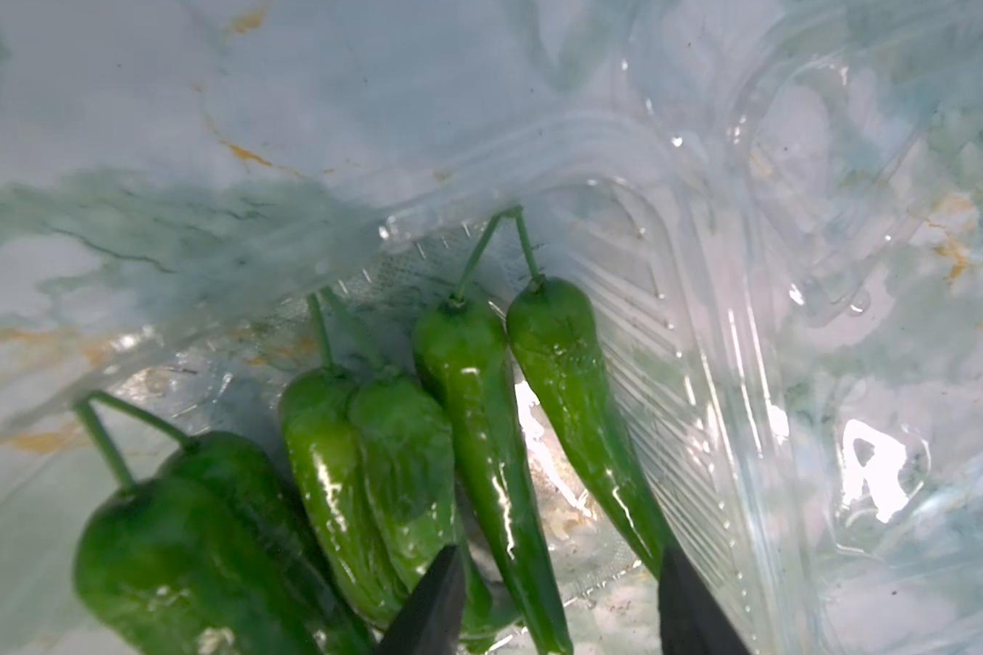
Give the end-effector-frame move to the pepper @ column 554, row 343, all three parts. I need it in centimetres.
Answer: 0.2 cm right / 2.6 cm up / 3.9 cm forward
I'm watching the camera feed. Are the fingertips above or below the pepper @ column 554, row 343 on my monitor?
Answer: below
